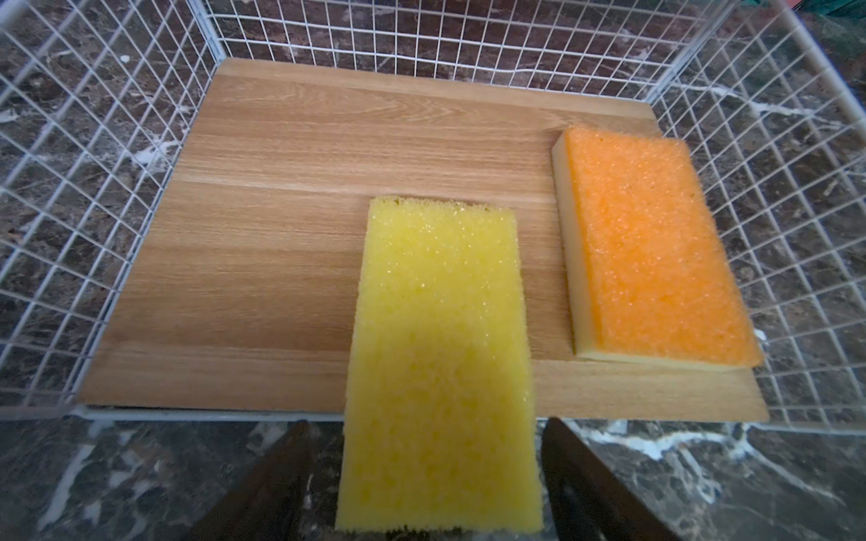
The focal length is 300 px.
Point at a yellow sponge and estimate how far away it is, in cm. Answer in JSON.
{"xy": [440, 466], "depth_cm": 10.3}
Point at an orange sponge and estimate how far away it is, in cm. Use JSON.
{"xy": [656, 301], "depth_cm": 13.3}
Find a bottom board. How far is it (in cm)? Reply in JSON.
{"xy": [230, 329], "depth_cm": 13.1}
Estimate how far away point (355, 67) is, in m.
0.204
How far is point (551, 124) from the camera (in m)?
0.199
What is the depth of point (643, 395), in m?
0.136
